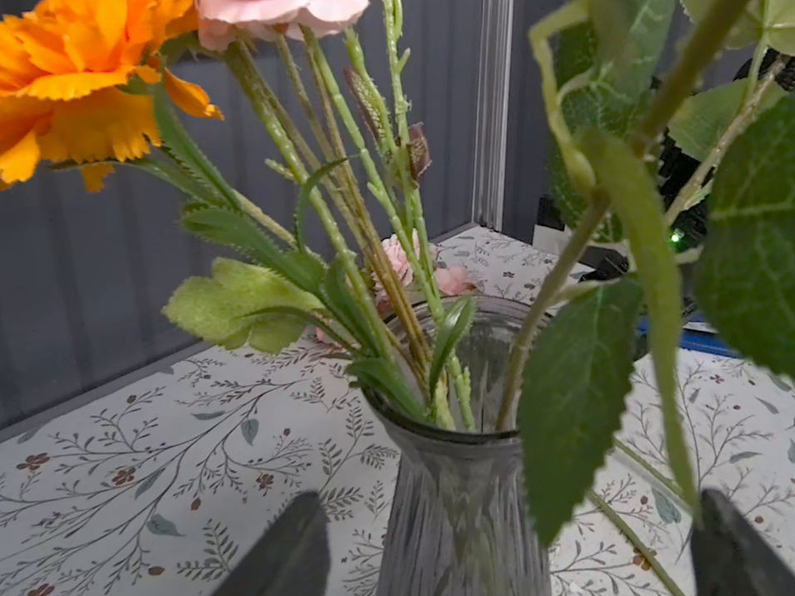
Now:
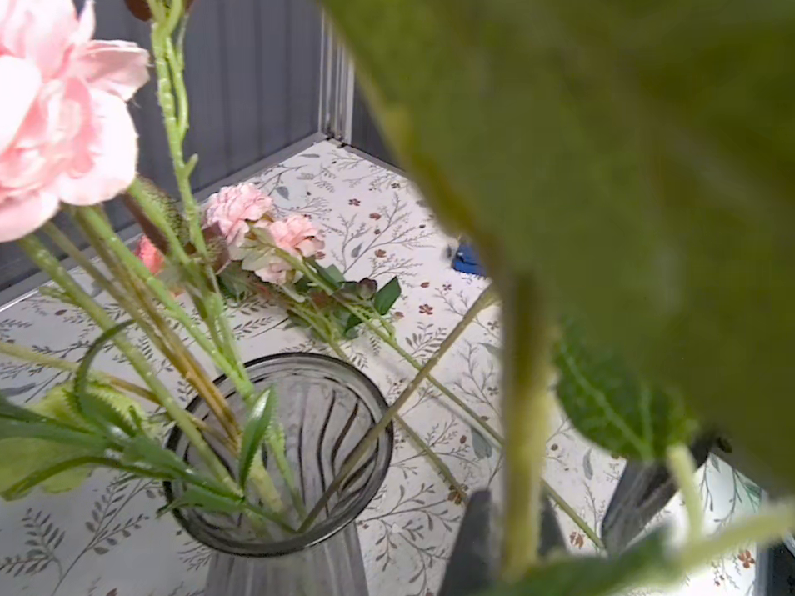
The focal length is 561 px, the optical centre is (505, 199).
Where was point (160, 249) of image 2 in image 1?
[370, 133]
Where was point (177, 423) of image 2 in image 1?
[372, 323]
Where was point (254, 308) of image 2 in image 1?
hidden
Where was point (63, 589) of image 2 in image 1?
out of view
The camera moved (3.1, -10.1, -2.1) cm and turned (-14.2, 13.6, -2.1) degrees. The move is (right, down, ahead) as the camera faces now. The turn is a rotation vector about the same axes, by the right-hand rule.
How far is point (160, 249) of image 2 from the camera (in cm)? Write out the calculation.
In image 1: (370, 133)
Lens distortion: small
Corrected for the turn = (370, 133) rotated by (14.2, -13.6, 2.1) degrees = (207, -39)
Disparity in y = -39 - 249 = -288 px
Pixels from centre = -39 - 199 = -238 px
Depth = (focal length * move down - pixels from centre * move ahead) / disparity = (561 * (-10.1) - (-238) * (-2.1)) / (-288) = (-5666.1 - 499.8) / (-288) = -6165.9 / (-288) = 21.4 cm
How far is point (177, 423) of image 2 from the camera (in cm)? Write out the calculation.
In image 1: (372, 323)
Lens distortion: small, but non-square pixels can throw off triangulation
Depth ≈ 23.9 cm
